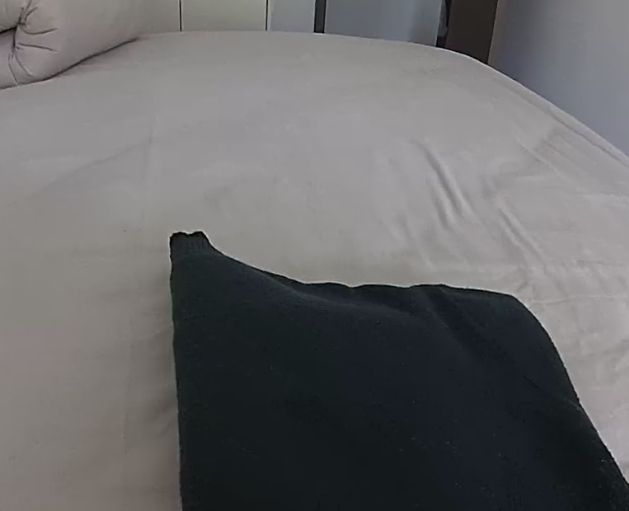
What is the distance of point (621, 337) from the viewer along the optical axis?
0.333m

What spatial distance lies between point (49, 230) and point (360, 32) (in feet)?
9.395

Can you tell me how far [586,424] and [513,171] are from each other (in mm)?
364

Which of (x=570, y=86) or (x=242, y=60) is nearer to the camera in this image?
(x=242, y=60)

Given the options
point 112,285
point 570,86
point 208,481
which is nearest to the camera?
point 208,481

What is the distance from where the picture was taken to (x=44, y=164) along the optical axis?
50.0 centimetres

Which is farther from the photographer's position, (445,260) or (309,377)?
(445,260)

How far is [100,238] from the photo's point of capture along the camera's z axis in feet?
1.217

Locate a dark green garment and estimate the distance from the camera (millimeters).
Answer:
(371,463), 210 millimeters

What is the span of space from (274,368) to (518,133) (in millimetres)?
597

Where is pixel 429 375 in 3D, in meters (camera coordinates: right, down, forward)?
(0.062, 0.061, 0.262)

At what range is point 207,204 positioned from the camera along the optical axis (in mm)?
429

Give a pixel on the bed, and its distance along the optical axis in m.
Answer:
[58, 298], 0.307 m

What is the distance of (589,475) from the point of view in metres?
0.220

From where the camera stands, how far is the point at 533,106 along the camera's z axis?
0.843 metres

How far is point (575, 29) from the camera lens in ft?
5.115

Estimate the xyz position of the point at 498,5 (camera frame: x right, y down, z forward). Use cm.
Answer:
(77.6, -104.9, 180.4)

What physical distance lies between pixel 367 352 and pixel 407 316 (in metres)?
0.045

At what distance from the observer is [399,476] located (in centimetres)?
20.7
